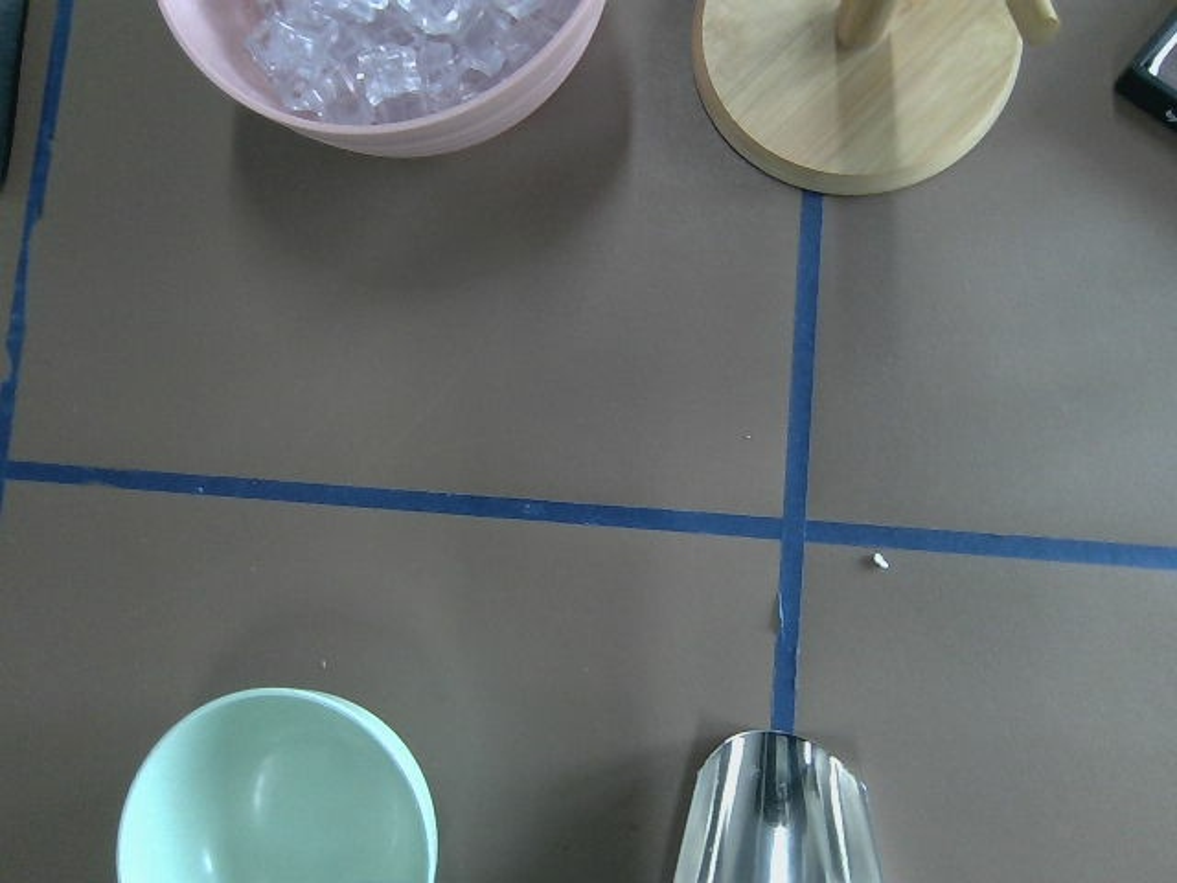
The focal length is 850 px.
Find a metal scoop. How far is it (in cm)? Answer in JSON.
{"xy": [778, 808], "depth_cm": 35.8}
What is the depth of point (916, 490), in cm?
38.3
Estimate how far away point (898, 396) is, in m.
0.388
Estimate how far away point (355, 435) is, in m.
0.416
